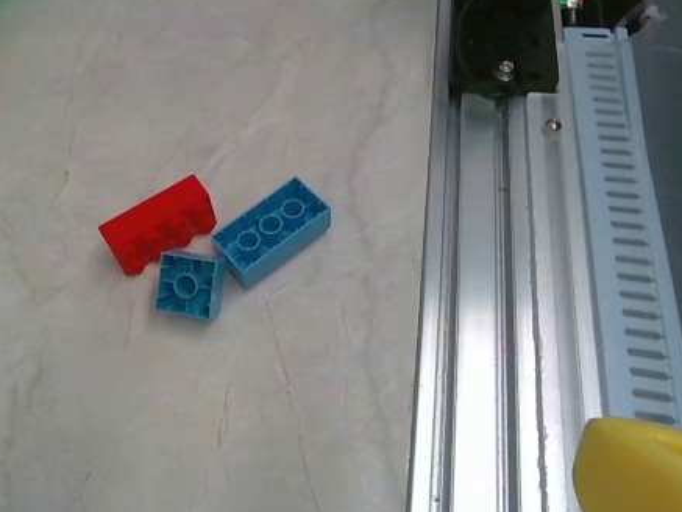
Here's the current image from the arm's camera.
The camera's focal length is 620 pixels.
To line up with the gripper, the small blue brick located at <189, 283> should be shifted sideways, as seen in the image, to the right.
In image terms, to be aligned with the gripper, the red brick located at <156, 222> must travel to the right.
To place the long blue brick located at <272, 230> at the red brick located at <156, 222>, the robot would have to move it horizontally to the left in the image.
